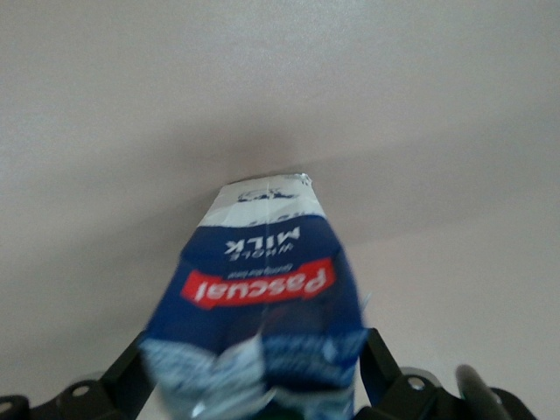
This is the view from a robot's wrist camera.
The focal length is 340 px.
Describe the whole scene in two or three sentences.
A blue and white carton of Pascual whole milk appears upside down in the view, between the black parts of a gripper at the bottom of the photo. Behind it is a plain, pale grey surface with soft shadows. The lighting is dim and the picture is slightly blurry.
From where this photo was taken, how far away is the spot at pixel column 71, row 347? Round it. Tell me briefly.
The camera is 0.32 m from the spot at pixel column 71, row 347.
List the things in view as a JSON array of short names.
["milk carton", "black gripper", "pale grey surface"]
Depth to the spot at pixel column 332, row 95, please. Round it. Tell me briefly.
0.25 m or so.
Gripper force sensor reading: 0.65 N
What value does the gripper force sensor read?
0.65 N
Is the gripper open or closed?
Open, around the carton
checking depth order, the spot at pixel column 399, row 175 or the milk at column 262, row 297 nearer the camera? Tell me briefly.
That would be the milk at column 262, row 297.
